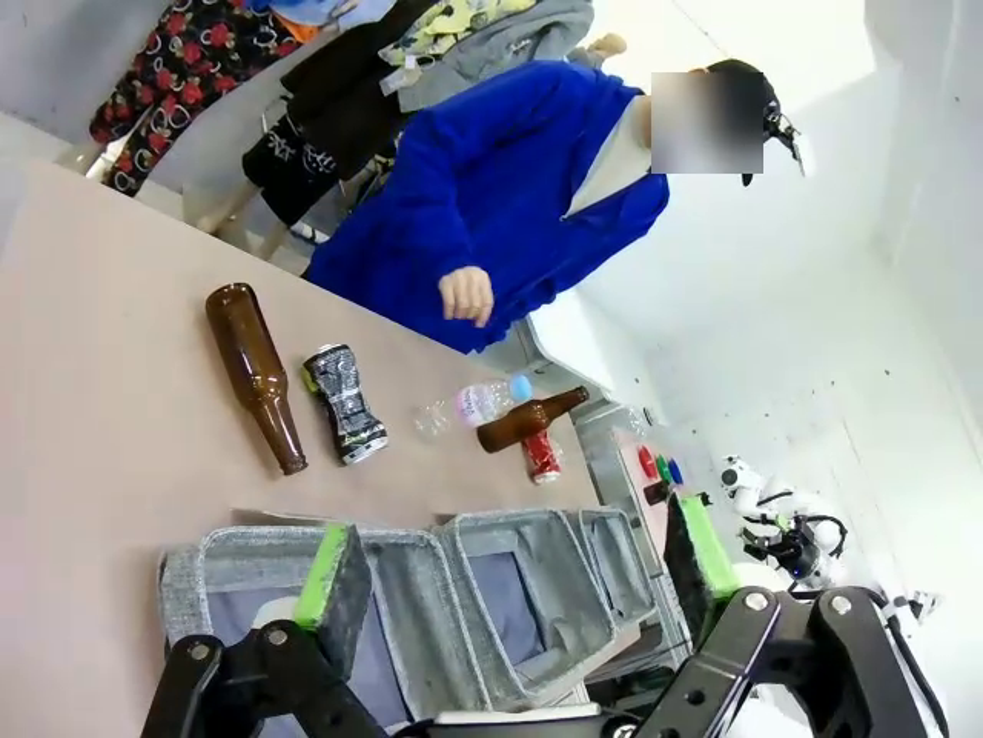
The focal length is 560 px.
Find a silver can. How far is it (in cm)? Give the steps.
Location: (346, 403)
Opposite edges: (322, 350), (368, 455)
Apparent span = sqrt((368 - 322)^2 + (455 - 350)^2) = 115 px
Physical span: about 12.6 cm
Depth = focal length * physical span / apparent span = 560 * 12.6 / 115 = 61.4 cm
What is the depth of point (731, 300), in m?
3.055
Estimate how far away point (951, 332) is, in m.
2.407
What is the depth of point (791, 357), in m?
2.994
